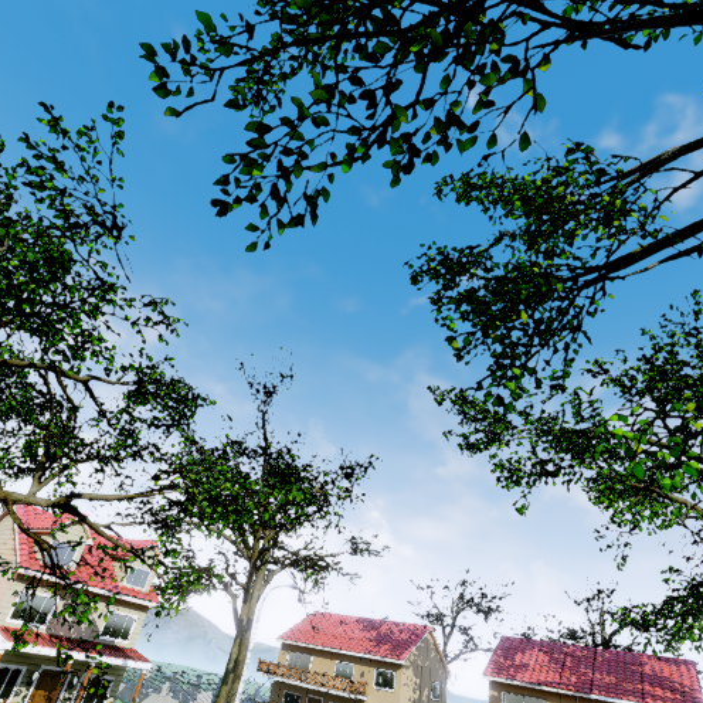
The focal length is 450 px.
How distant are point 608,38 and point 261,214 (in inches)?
93.8

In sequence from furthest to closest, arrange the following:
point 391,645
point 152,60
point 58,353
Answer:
point 391,645
point 58,353
point 152,60

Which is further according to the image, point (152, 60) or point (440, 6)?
point (152, 60)

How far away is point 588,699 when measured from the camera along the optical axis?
30341 mm

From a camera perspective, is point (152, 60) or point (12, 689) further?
point (12, 689)

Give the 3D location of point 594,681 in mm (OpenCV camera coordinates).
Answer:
(16903, 22936, 31205)

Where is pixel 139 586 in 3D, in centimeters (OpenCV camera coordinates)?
(-1270, 1403, 2675)

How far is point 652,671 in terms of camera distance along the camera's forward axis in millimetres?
31572

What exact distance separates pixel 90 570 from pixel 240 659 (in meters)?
25.0

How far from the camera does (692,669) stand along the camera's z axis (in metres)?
31.2

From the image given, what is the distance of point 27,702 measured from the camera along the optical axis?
19676 millimetres

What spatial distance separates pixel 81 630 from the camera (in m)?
23.6

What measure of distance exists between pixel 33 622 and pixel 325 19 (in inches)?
1143

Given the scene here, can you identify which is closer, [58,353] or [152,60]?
[152,60]

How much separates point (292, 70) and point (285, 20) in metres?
12.5

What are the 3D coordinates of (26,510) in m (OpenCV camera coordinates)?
(-18.56, 9.08, 25.54)

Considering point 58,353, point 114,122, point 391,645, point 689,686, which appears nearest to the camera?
point 114,122

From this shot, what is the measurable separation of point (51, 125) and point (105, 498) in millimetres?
5925

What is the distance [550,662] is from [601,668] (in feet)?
11.3

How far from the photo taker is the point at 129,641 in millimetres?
25603

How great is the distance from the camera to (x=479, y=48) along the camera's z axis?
3056mm

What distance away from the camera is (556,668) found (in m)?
33.3

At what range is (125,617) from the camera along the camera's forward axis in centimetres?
2572
